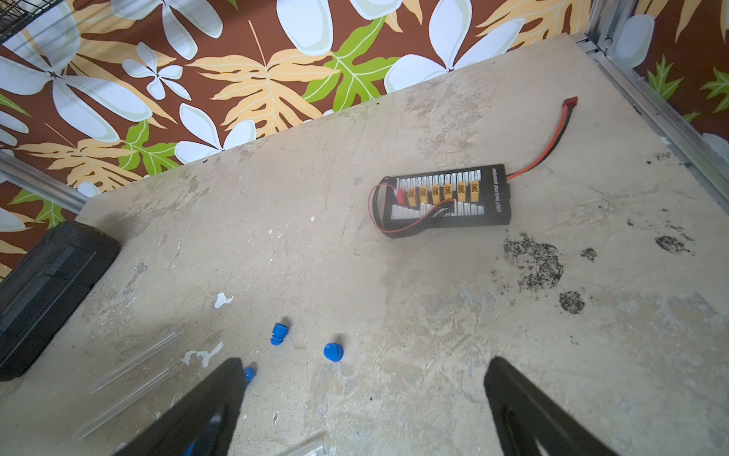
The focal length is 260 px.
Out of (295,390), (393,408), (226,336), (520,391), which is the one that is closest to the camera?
(520,391)

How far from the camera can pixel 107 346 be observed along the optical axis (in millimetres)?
390

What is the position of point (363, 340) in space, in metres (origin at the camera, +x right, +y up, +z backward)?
(0.001, -0.110, -0.267)

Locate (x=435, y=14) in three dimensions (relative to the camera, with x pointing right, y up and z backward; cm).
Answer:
(11.0, 30.1, -38.7)

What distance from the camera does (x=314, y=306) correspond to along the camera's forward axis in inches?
12.05

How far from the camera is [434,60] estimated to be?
17.32 inches

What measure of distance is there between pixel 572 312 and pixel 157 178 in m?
0.790

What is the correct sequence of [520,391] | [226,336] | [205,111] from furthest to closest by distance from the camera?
1. [205,111]
2. [226,336]
3. [520,391]

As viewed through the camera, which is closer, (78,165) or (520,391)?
(520,391)

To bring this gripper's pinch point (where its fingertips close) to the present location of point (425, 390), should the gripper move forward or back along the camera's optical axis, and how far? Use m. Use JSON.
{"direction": "forward", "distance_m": 0.134}

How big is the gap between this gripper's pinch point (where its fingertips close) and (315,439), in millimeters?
202

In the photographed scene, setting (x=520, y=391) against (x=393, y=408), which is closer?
(x=520, y=391)

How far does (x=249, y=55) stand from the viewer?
427 mm

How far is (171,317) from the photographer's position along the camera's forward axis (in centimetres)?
37.4

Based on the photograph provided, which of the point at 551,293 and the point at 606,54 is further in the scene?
the point at 606,54

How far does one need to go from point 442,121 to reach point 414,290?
0.246 meters

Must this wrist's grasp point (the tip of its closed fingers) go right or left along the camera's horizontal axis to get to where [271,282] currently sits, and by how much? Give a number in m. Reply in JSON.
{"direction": "left", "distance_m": 0.123}

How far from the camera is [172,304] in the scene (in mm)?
386

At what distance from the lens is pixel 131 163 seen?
0.610m

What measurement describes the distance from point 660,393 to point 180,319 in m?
0.512

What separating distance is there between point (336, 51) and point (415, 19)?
0.435 feet

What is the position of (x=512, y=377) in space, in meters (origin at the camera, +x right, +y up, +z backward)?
(0.047, -0.044, -0.080)

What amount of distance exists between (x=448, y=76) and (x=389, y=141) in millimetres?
153

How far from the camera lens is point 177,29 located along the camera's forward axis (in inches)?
15.55

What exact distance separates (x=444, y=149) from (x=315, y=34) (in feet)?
0.882

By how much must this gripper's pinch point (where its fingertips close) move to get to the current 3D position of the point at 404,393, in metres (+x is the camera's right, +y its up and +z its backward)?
(0.037, -0.091, -0.138)

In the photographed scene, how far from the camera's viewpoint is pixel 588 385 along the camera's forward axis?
0.196 meters
